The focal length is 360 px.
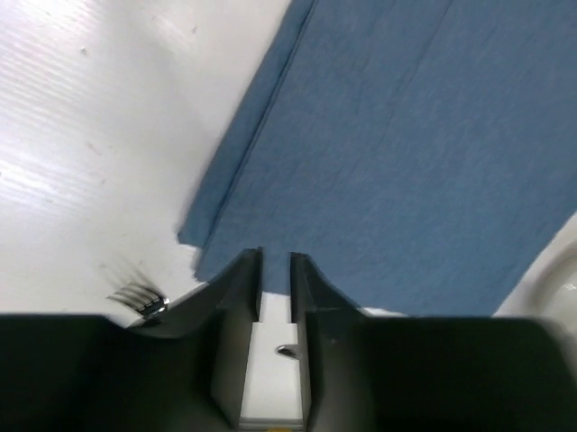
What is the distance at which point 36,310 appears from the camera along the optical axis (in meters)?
0.263

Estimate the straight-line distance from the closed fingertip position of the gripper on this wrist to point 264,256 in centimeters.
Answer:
16.9

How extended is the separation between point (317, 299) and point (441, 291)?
417 mm

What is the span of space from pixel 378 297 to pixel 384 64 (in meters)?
0.255

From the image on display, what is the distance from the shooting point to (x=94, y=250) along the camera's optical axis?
0.846 feet

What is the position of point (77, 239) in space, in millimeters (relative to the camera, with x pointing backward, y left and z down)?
(-249, 149, 15)

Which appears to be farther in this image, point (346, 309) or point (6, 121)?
point (6, 121)

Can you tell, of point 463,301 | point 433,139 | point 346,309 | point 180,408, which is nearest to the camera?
point 180,408

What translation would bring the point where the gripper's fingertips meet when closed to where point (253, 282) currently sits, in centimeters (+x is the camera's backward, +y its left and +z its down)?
(0.3, 0.8, 0.9)

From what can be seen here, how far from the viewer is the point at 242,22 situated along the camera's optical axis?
0.733 feet

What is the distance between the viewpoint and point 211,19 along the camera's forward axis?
216 millimetres

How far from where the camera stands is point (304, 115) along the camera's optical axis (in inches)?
10.57

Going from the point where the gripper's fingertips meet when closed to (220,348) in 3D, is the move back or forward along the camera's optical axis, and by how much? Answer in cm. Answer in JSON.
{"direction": "back", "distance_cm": 6.1}

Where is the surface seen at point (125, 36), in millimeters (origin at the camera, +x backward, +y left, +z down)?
(-204, 95, -107)

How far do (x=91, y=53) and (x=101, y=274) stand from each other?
156 millimetres

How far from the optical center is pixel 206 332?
2.90 inches

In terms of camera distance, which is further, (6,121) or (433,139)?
(433,139)

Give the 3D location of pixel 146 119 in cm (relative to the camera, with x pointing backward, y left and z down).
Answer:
(-22.9, 9.2, -6.5)

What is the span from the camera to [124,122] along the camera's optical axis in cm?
22.5

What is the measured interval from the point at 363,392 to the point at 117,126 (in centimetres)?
23.5

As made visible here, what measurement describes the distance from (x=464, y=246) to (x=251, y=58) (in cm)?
33.7

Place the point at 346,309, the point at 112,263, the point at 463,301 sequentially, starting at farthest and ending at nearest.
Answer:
the point at 463,301, the point at 112,263, the point at 346,309

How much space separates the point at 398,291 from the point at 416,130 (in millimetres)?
198

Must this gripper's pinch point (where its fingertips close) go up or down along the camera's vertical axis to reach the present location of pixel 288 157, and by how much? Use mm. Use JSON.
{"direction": "up", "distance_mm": 65}

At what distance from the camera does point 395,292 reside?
0.419 meters

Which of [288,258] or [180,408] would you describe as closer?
[180,408]

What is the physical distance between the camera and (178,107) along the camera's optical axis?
233 millimetres
